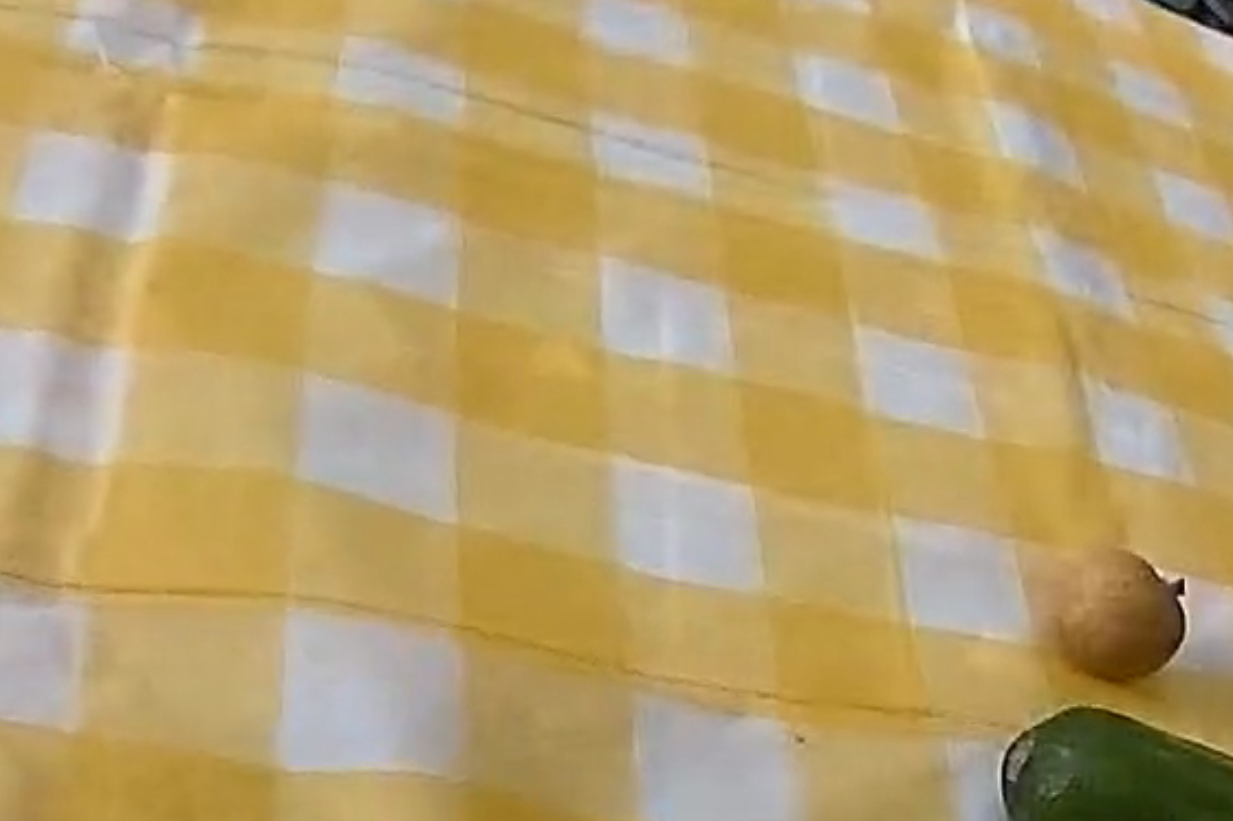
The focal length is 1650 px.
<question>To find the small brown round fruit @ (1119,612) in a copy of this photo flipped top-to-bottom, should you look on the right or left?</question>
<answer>right</answer>
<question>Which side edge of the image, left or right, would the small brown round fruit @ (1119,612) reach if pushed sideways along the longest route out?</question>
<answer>left</answer>
